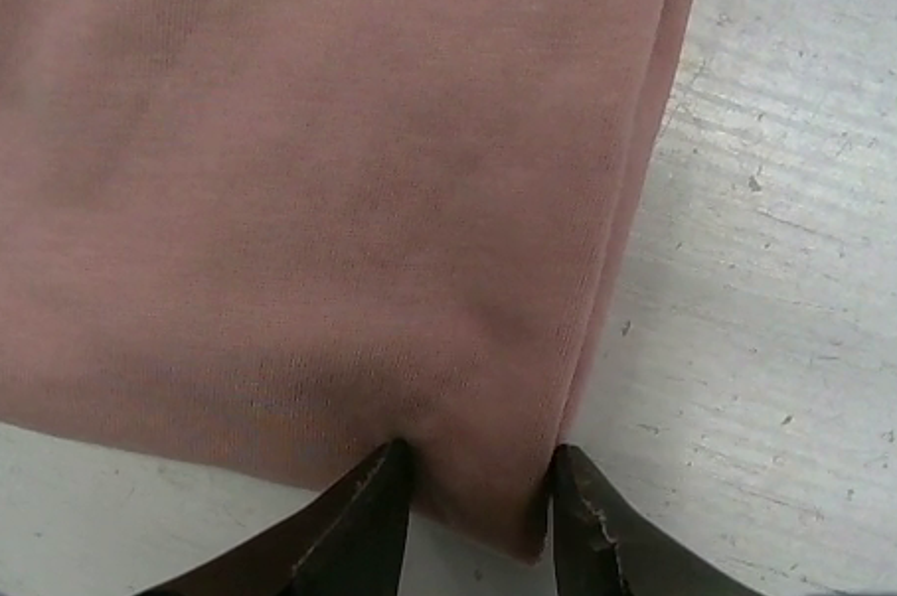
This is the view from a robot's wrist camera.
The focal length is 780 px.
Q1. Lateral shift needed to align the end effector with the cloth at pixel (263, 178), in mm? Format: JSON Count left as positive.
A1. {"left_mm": 37}

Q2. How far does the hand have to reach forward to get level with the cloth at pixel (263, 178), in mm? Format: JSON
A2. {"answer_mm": 30}

